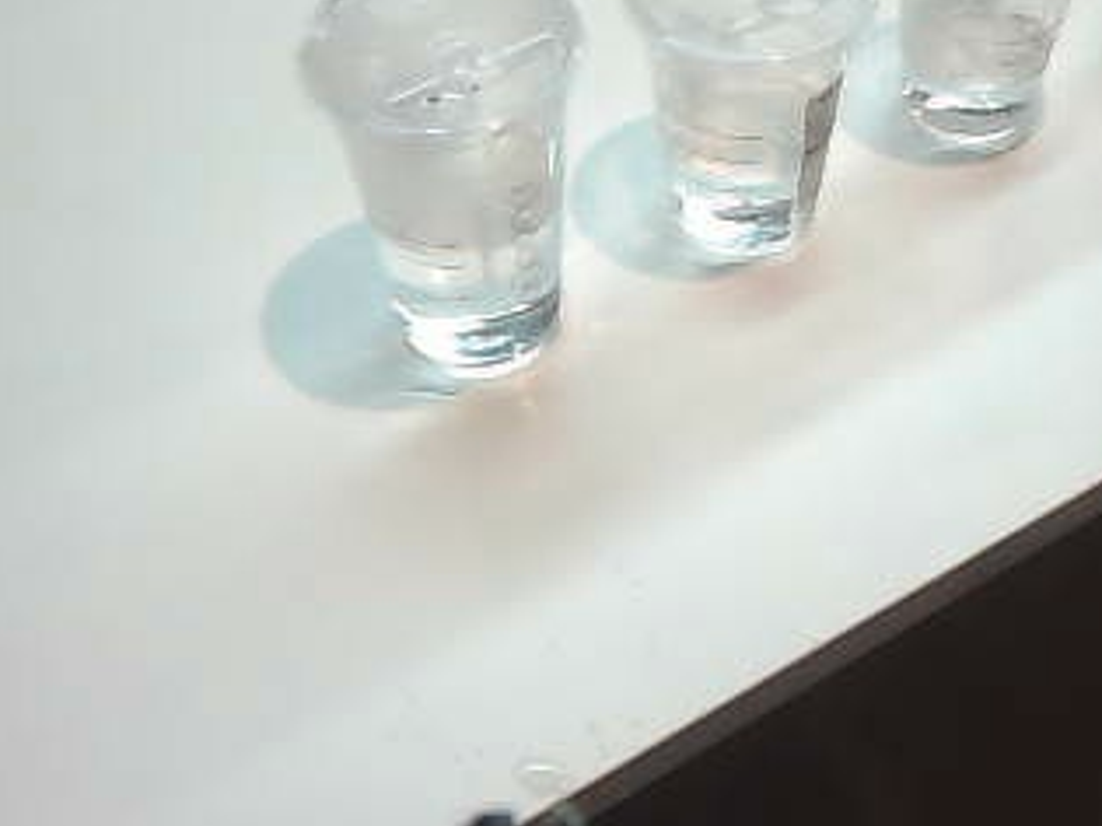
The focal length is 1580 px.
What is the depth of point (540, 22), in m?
0.545
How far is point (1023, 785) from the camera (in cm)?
142.8
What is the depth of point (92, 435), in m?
0.606
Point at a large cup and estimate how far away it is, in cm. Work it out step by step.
Position in the image: (435, 61)
Opposite edges: (346, 156), (563, 173)
Size in pixels = √((563 - 346)² + (173 - 156)²) = 218 px
Physical size ≈ 7.6 cm
Distance from the camera = focal length × physical size / size in pixels = 1580 × 7.6 / 218 = 55.1 cm
